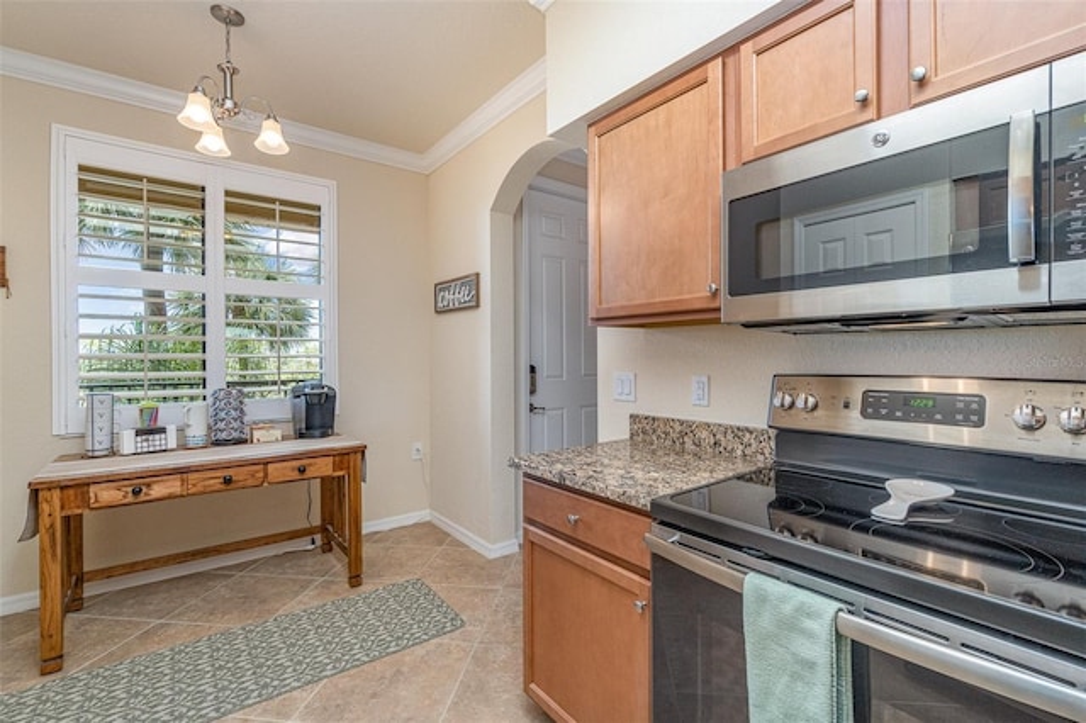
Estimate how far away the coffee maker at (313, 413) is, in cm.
299.6
